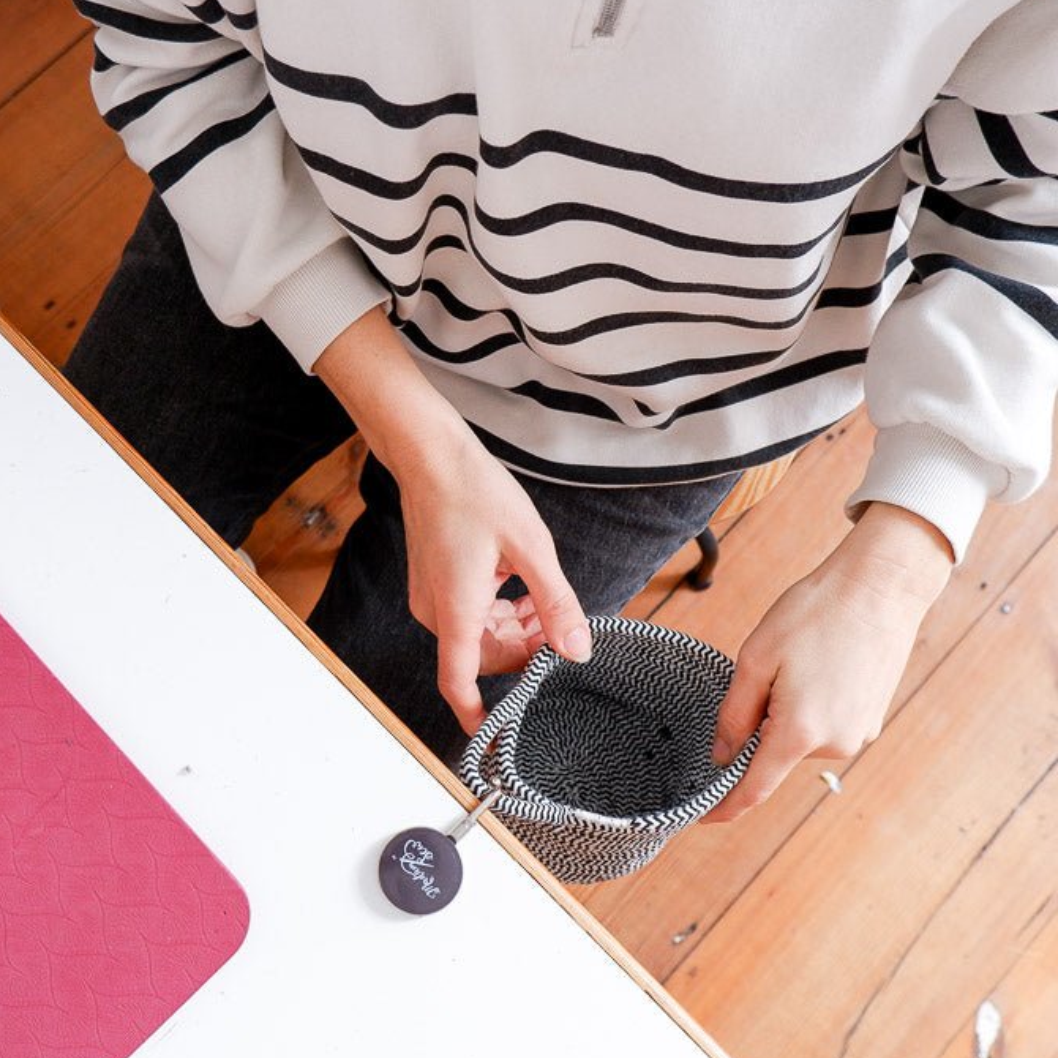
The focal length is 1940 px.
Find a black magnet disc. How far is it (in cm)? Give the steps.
Location: (420, 870)
Edge pixels: (419, 915), (420, 828)
Apparent size = √((420 - 419)² + (915 - 828)²) = 87 px
True size ≈ 4.3 cm
Depth = focal length × true size / apparent size = 1940 × 4.3 / 87 = 95.9 cm
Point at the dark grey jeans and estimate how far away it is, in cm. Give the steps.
Location: (291, 423)
Edge pixels: (82, 333), (618, 608)
Apparent size = √((618 - 82)² + (608 - 333)²) = 602 px
True size ≈ 39.4 cm
Depth = focal length × true size / apparent size = 1940 × 39.4 / 602 = 127.0 cm
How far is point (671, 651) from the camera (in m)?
1.104
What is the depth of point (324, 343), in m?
1.125
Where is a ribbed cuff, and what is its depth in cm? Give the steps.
Location: (929, 480)
Edge pixels: (870, 460), (987, 499)
Apparent size = √((987 - 870)² + (499 - 460)²) = 123 px
True size ≈ 6.8 cm
Depth = focal length × true size / apparent size = 1940 × 6.8 / 123 = 107.3 cm
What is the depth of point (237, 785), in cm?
98.6
